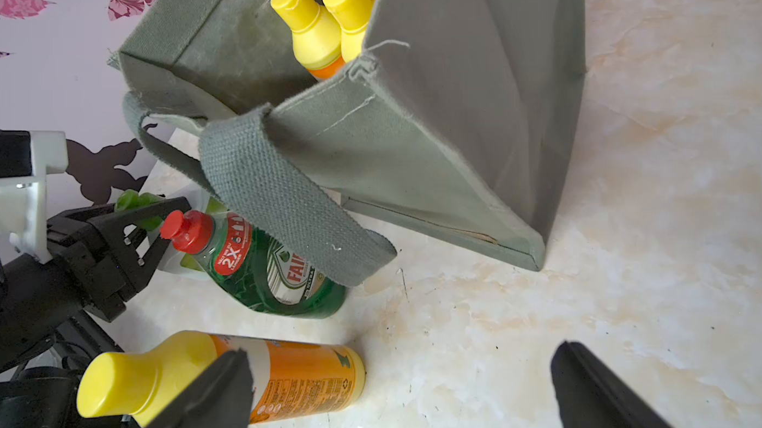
**Suppose you drive the end effector forward by 0.44 m. Would you still come up short of the dark green red-capped bottle @ (260, 264)?
(a) No (b) Yes**
a

**Does the dark green red-capped bottle @ (260, 264) lie on the left-hand or right-hand side of the gripper?
(a) right (b) left**
b

